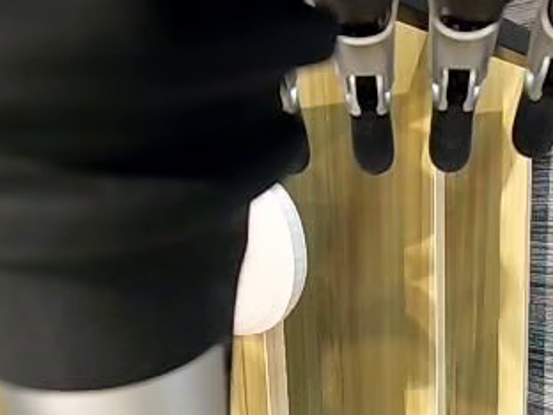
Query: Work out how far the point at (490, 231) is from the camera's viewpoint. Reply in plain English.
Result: I'd estimate 57.8 cm.
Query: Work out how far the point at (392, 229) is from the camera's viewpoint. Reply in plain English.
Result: I'd estimate 43.8 cm.
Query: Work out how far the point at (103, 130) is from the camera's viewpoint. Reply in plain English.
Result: I'd estimate 4.9 cm.
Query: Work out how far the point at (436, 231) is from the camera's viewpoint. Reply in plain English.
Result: I'd estimate 41.9 cm.
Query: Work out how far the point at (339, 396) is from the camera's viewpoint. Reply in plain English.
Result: I'd estimate 48.9 cm.
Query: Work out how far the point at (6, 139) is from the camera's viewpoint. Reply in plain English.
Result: I'd estimate 4.8 cm.
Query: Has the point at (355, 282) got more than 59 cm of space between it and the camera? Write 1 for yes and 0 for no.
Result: 0
